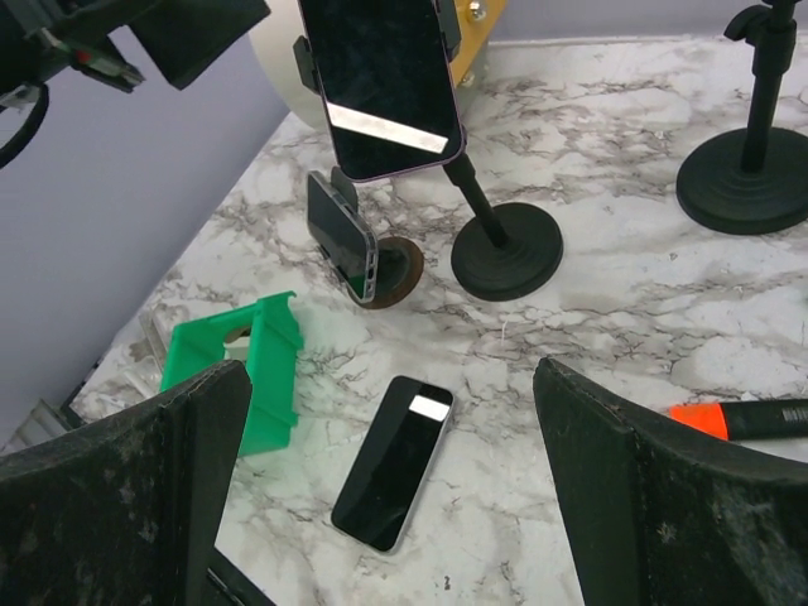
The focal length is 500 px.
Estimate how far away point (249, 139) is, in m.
0.856
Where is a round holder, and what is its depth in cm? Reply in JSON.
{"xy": [498, 274], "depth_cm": 47.6}
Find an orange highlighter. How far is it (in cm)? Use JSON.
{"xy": [764, 419], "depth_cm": 32.9}
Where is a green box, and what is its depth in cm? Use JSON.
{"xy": [197, 341], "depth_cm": 55.4}
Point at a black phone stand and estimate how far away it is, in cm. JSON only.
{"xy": [741, 183], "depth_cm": 41.6}
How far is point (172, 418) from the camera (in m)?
0.101
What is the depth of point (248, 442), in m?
0.468
